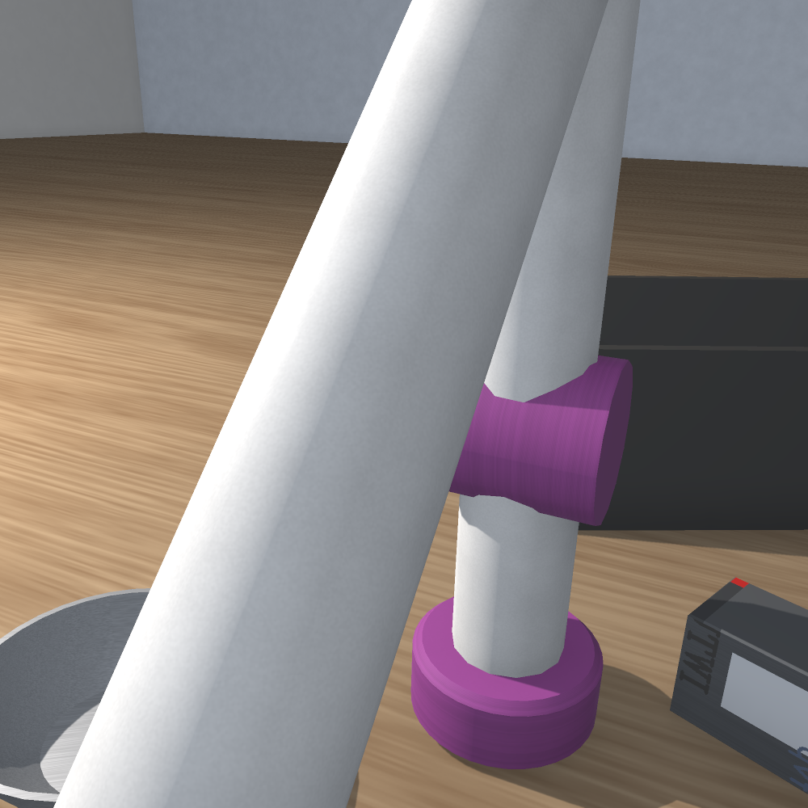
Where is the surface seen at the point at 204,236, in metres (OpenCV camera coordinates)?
(-0.370, -0.312, 1.449)

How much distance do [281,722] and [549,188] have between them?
18.2cm

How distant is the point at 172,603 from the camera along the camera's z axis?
0.132 metres

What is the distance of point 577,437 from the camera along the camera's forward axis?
0.862 ft

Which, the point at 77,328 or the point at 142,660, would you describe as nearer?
the point at 142,660

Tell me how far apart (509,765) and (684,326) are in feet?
1.444

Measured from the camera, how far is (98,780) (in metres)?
0.122

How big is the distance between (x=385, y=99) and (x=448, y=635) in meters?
0.238

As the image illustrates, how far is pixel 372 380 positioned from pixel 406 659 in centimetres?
26.7

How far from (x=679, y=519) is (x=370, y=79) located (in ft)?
13.174

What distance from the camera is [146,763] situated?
0.394 ft

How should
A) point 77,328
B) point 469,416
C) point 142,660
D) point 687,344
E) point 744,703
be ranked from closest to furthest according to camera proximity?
point 142,660 → point 469,416 → point 744,703 → point 687,344 → point 77,328

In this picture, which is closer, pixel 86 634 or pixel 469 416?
pixel 469 416

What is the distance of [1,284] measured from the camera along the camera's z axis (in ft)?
3.499

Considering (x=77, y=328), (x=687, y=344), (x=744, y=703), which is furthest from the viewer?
(x=77, y=328)

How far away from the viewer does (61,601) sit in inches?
16.24

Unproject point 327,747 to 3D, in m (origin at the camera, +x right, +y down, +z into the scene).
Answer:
(-0.013, 0.056, 0.128)

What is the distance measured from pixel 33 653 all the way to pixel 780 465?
16.73 inches

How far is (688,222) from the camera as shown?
5.761 feet

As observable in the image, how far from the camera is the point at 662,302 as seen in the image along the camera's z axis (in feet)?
2.097

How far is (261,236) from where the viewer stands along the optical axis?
1.463 metres

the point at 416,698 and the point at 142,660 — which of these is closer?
the point at 142,660

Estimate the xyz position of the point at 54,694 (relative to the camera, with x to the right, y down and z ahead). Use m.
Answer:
(-0.151, 0.125, 0.336)
